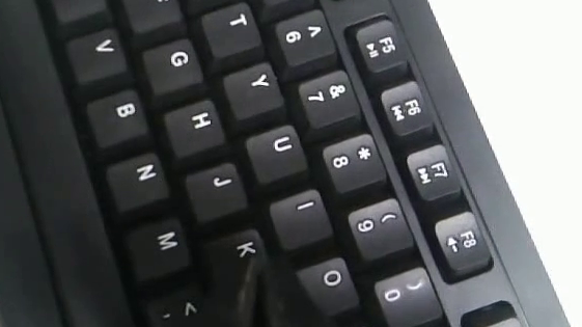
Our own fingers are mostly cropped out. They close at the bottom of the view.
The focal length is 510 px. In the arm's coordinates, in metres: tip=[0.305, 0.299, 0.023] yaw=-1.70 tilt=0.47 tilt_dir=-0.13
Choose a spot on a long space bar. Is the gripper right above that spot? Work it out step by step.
Long space bar: pixel (35, 158)
Going straight down, the gripper lands at: (257, 314)
Gap right in the picture ≈ -0.062 m
Gap up in the picture ≈ 0.040 m
Picture right, in the arm's axes = (cos(yaw), sin(yaw)) = (cos(-1.70), sin(-1.70)) = (-0.129, -0.992)
Picture up, in the arm's axes = (-sin(yaw), cos(yaw)) = (0.992, -0.129)
Move = gap right * picture right + gap up * picture up = -0.062 * (-0.129, -0.992) + 0.040 * (0.992, -0.129) = (0.048, 0.056) m
Goal = tip + move = (0.305, 0.299) + (0.048, 0.056) = (0.353, 0.355) m
Distance to move = sqrt(0.048^2 + 0.056^2) = 0.074 m
Lined up (within 0.02 m)? 0.074 >= 0.02, so no
